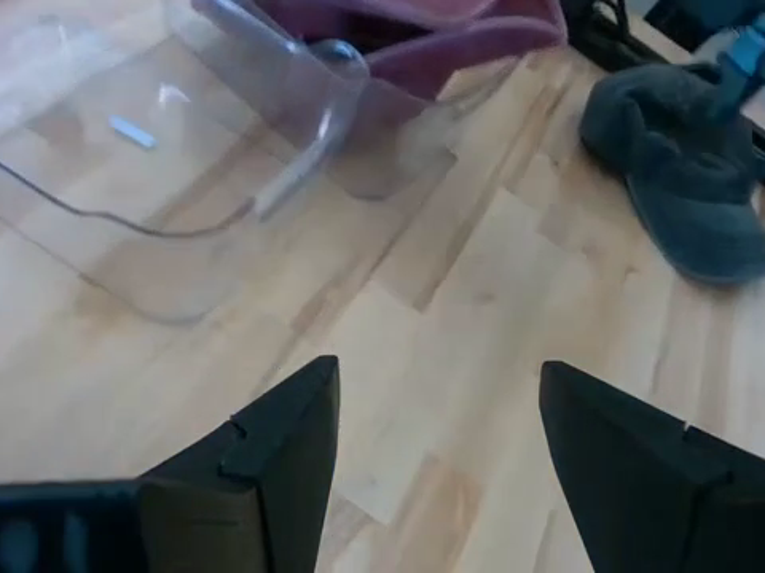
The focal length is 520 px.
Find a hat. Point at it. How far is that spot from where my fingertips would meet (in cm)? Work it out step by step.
Where the fingertips would meet: at (447, 381), depth ~ 11.0 cm
Hat: at (679, 158), depth ~ 46.8 cm
Ahead = object depth - fingertip depth = 46.8 - 11.0 = 35.8 cm
Right of the fingertips ~ 24.6 cm
Down from the fingertips ~ -14.1 cm
Straight-line distance = sqrt(ahead**2 + right**2 + down**2) = sqrt(35.8**2 + 24.6**2 + (-14.1)**2) = 45.7 cm
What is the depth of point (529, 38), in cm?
31.4
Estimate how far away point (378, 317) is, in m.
0.337
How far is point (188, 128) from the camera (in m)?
0.353
